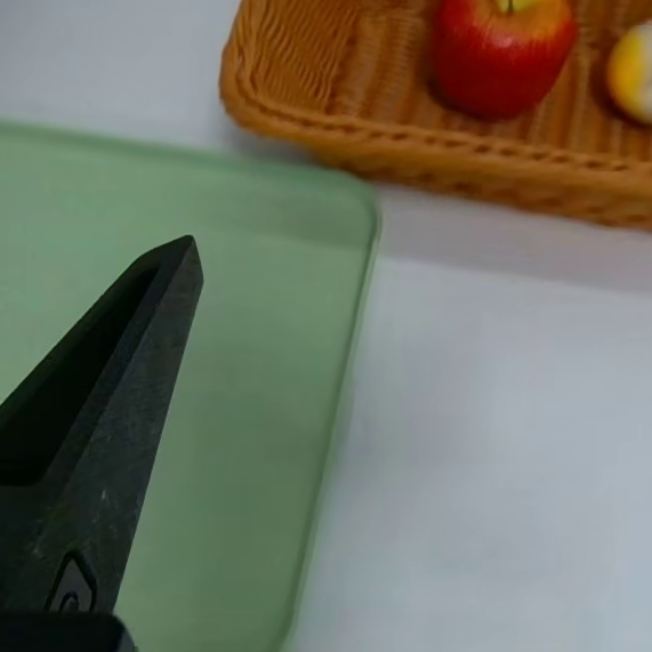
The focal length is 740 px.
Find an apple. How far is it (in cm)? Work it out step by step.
Position in the image: (502, 37)
Opposite edges: (437, 8), (560, 69)
Size in pixels = sqrt((560 - 437)^2 + (69 - 8)^2) = 137 px
Actual size: about 7.3 cm
Distance from the camera = focal length * actual size / size in pixels = 740 * 7.3 / 137 = 39.4 cm
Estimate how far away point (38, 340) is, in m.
0.383
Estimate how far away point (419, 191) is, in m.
0.432
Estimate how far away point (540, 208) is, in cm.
41.9
